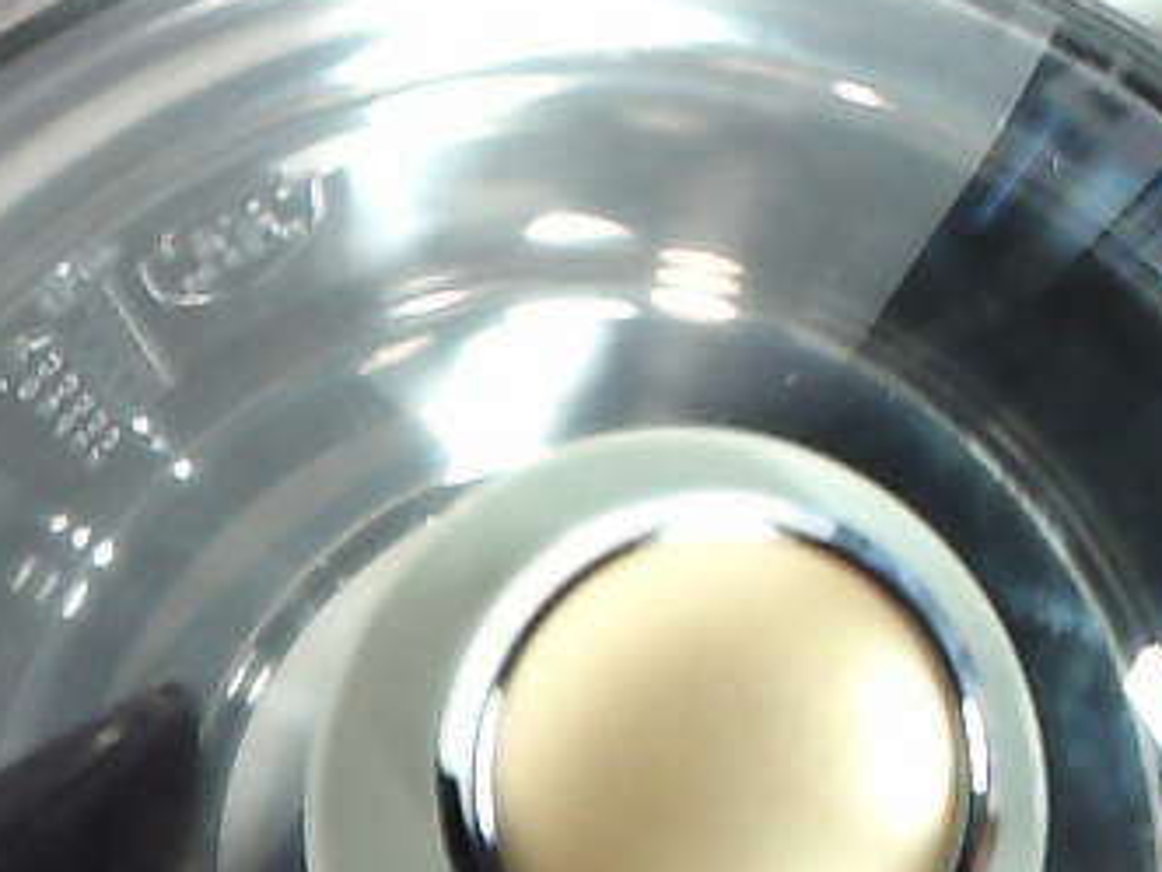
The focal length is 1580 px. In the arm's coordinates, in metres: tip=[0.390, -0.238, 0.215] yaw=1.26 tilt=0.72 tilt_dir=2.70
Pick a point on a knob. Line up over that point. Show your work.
Knob: pixel (719, 786)
Spot straight below the gripper: (739, 794)
Gap right in the picture: about -0.001 m
Gap up in the picture: about 0.001 m
Picture right, in the arm's axes = (cos(yaw), sin(yaw)) = (cos(1.26), sin(1.26)) = (0.306, 0.952)
Picture up, in the arm's axes = (-sin(yaw), cos(yaw)) = (-0.952, 0.306)
Move = gap right * picture right + gap up * picture up = -0.001 * (0.306, 0.952) + 0.001 * (-0.952, 0.306) = (-0.001, -0.001) m
New position = tip + move = (0.390, -0.238) + (-0.001, -0.001) = (0.389, -0.239) m
Length of the move = sqrt((-0.001)^2 + (-0.001)^2) = 0.001 m
Lined up to begin with (within 0.02 m)? 0.001 < 0.02, so yes
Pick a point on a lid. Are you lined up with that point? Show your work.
Lid: pixel (638, 127)
Spot straight below the gripper: (739, 794)
Gap right in the picture: about -0.005 m
Gap up in the picture: about 0.098 m
Picture right, in the arm's axes = (cos(yaw), sin(yaw)) = (cos(1.26), sin(1.26)) = (0.306, 0.952)
Picture up, in the arm's axes = (-sin(yaw), cos(yaw)) = (-0.952, 0.306)
Move = gap right * picture right + gap up * picture up = -0.005 * (0.306, 0.952) + 0.098 * (-0.952, 0.306) = (-0.095, 0.025) m
New position = tip + move = (0.390, -0.238) + (-0.095, 0.025) = (0.295, -0.213) m
Length of the move = sqrt((-0.095)^2 + 0.025^2) = 0.098 m
Lined up (within 0.02 m)? 0.098 >= 0.02, so no
